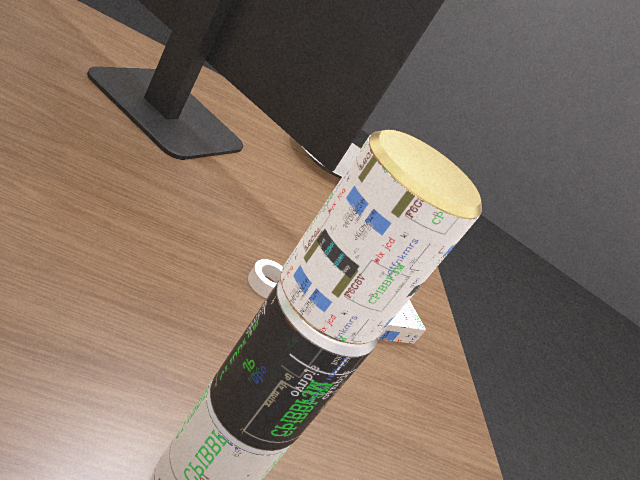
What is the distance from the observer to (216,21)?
2.720 feet

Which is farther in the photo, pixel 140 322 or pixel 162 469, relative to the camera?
pixel 140 322

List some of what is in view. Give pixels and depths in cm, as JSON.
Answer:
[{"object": "monitor", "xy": [274, 65], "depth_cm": 81.4}, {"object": "can", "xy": [378, 237], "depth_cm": 31.0}]

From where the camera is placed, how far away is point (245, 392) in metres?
0.381

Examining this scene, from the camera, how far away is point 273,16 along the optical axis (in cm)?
79.8

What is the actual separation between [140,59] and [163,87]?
0.186 meters

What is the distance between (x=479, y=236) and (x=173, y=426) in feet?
10.664

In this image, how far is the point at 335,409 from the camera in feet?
2.080

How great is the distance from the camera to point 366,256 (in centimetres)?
31.6

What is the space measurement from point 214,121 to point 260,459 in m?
0.677

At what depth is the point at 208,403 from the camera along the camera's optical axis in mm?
416

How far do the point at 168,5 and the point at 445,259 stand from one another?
2403 mm

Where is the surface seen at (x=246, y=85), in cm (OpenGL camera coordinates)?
(-10.4, 21.9, -84.4)

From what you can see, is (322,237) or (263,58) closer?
(322,237)

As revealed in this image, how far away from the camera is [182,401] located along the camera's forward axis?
1.773 feet

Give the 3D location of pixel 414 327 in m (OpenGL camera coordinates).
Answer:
(0.124, -0.114, -0.780)

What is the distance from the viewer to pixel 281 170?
99.3 centimetres

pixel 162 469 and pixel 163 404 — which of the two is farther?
pixel 163 404
